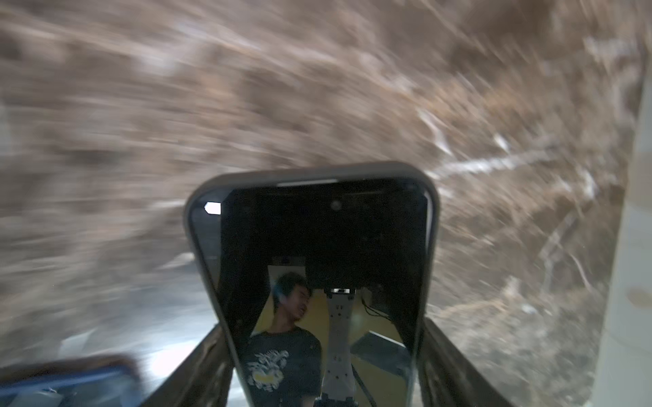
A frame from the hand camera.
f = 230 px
How far away from the viewer does the point at (148,356) sit? Answer: Somewhere near 0.144 m.
Where along the depth axis is the point at (319,161), counting from the camera? Answer: Somewhere near 0.142 m.
what depth is the point at (476,354) at Answer: About 0.183 m.
